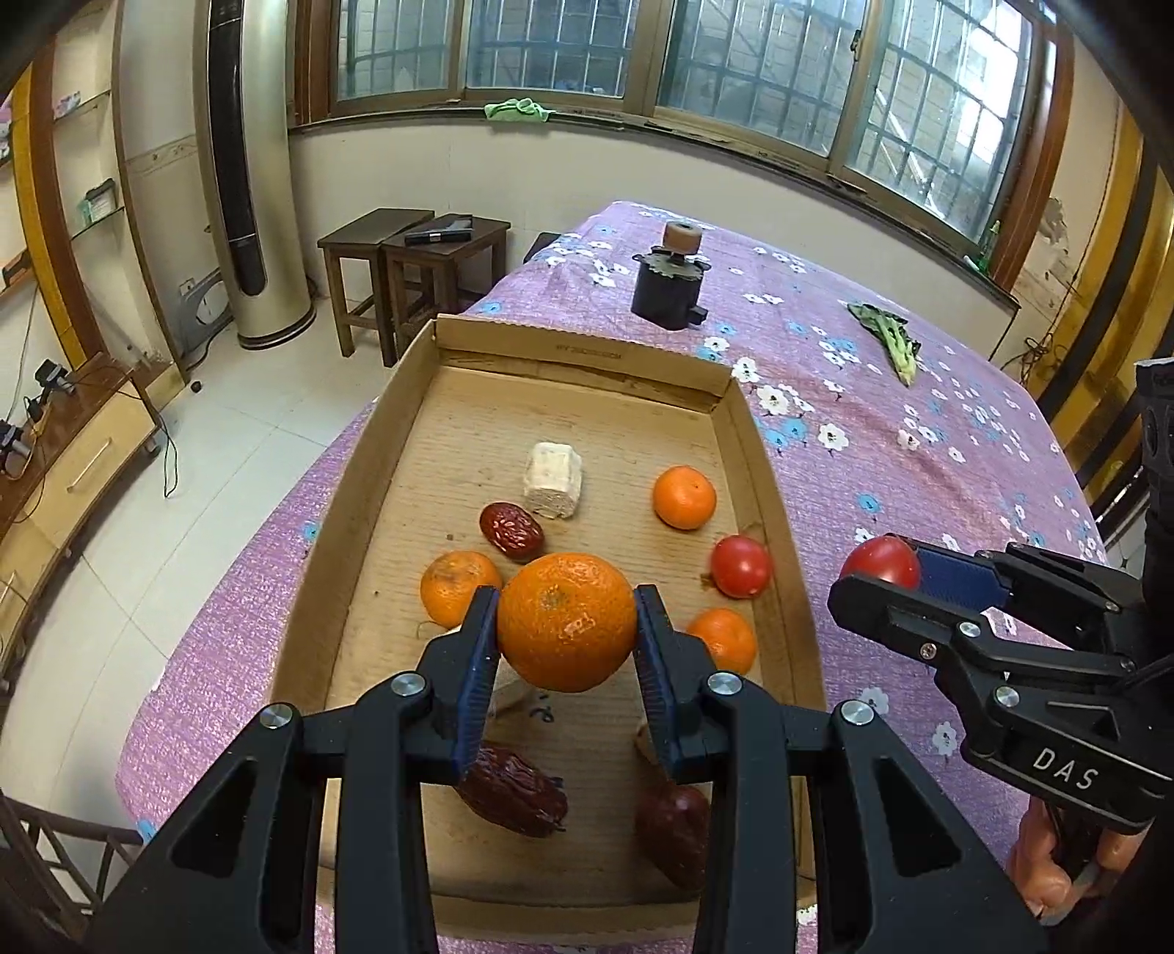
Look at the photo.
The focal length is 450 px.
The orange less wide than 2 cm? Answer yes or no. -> no
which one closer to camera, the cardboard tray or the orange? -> the orange
